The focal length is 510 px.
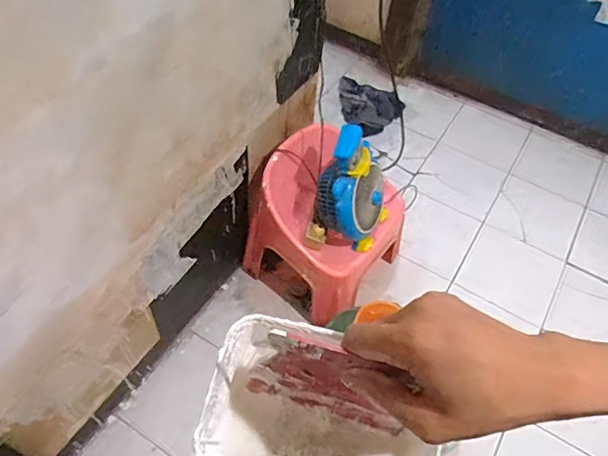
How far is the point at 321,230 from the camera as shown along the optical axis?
4.215ft

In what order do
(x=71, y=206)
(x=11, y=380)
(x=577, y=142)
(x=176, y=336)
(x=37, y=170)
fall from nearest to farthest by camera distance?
(x=37, y=170) < (x=71, y=206) < (x=11, y=380) < (x=176, y=336) < (x=577, y=142)

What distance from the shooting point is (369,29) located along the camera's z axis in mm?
2060

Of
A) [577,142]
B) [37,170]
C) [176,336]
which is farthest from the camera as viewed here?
[577,142]

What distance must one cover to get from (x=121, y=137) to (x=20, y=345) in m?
0.408

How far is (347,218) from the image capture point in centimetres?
125.9

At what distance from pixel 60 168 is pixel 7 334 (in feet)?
0.991

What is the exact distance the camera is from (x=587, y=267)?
5.392 ft

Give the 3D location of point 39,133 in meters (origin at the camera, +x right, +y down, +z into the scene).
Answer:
(-0.373, -0.134, 0.716)

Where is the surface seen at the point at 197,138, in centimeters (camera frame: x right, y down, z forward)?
(-22.1, -18.6, 105.2)

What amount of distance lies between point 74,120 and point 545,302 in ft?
4.592

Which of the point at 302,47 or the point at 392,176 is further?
the point at 392,176

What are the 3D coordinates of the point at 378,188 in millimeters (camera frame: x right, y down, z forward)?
(184, -97, 1250)

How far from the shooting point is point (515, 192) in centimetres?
179.7

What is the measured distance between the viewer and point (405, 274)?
1.581 m

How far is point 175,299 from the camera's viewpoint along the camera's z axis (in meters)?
1.433

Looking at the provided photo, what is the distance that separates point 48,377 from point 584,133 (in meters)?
1.934

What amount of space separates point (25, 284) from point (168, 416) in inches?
24.78

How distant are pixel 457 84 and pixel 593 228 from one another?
30.97 inches

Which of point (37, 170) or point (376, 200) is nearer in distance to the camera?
point (37, 170)

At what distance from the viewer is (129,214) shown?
968 mm

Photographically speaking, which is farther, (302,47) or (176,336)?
(176,336)

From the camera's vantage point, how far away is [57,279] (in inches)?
35.31
